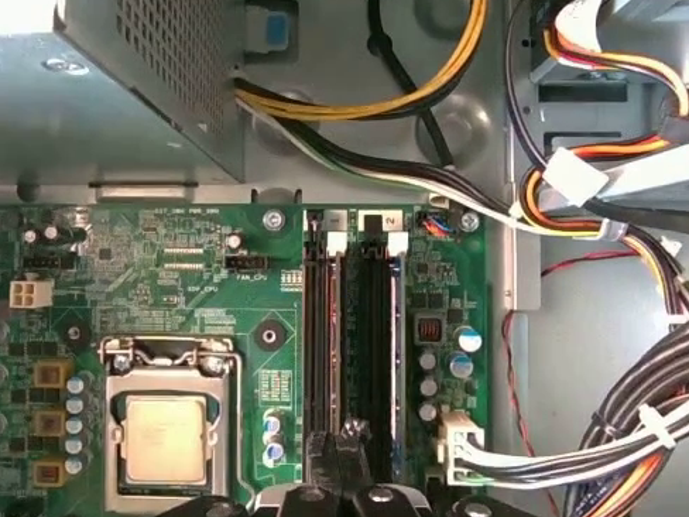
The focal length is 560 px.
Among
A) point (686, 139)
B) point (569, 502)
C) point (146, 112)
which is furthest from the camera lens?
point (569, 502)

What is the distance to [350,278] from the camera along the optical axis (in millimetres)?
201

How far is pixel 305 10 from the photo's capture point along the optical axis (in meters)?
0.22

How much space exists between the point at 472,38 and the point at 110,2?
0.387 ft

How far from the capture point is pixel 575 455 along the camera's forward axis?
163 mm

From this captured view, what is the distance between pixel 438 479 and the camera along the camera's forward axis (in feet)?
0.65

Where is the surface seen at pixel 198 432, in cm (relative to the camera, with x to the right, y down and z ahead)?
(-5.4, 6.4, 20.3)

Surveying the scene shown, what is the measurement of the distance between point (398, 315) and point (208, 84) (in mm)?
97

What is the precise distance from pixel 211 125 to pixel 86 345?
10.5 centimetres

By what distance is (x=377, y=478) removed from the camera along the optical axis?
0.18 metres

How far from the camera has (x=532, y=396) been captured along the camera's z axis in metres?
0.23

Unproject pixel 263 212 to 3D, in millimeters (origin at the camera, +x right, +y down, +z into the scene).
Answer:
(-31, -18, 211)

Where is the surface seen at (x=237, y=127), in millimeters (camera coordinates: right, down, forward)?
(-40, -49, 206)

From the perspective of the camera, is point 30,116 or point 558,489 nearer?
point 30,116

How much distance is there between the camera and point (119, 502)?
203 millimetres

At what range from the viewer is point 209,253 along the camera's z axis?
0.688ft

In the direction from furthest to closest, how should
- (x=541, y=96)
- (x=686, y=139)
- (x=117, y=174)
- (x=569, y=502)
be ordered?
(x=541, y=96), (x=117, y=174), (x=569, y=502), (x=686, y=139)

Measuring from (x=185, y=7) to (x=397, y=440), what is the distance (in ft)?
0.47

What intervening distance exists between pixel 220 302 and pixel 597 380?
0.493 feet

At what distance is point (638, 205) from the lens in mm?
151

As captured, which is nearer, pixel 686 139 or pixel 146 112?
pixel 146 112

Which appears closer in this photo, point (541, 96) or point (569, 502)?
point (569, 502)

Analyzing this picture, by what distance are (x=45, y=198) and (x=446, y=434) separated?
0.17 meters
